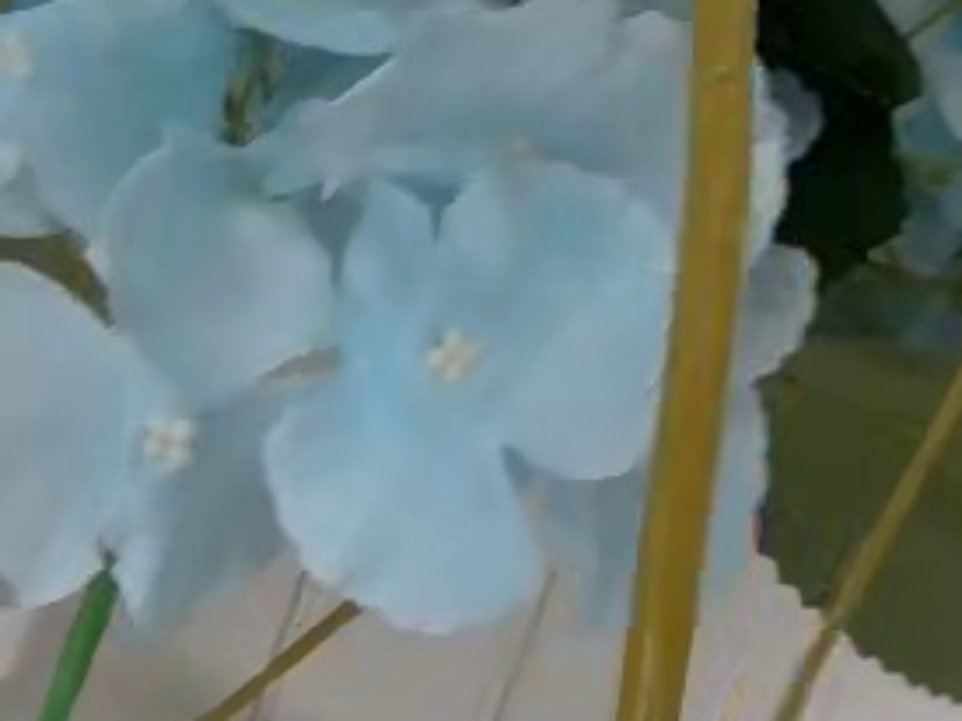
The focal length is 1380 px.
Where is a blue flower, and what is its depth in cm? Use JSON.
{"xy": [536, 313], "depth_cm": 14.9}
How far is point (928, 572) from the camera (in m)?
0.26
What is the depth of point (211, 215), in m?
0.14
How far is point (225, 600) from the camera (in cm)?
29.1
